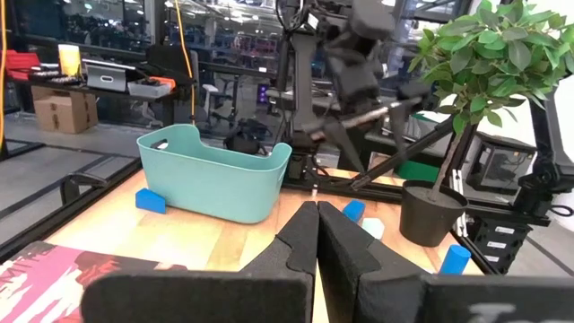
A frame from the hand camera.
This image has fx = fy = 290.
Q1. From where this photo was taken, how far away is pixel <306, 253>? Give it in metres. Just the number.
A1. 0.067

Q2. From where this photo was taken, how far away is pixel <491, 21>? Give it in metres. Just the number.
A2. 0.405

Q3. From where this photo was taken, how far away is pixel <524, 21>? Give it in metres. Just the number.
A3. 0.396

